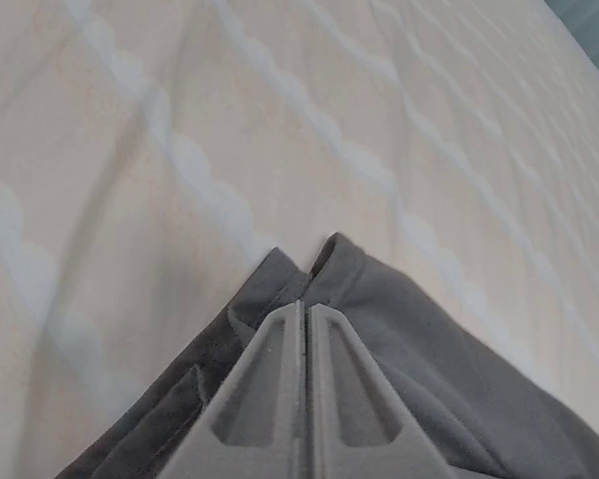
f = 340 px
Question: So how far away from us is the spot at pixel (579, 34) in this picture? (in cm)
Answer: 92.8 cm.

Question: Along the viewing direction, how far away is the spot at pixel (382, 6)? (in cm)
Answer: 25.1 cm.

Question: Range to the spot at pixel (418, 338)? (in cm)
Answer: 16.9 cm.

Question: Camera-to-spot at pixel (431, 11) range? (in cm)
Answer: 29.4 cm.

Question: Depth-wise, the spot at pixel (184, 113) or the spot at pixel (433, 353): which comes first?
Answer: The spot at pixel (184, 113).

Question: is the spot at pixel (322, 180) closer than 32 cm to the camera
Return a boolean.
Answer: True

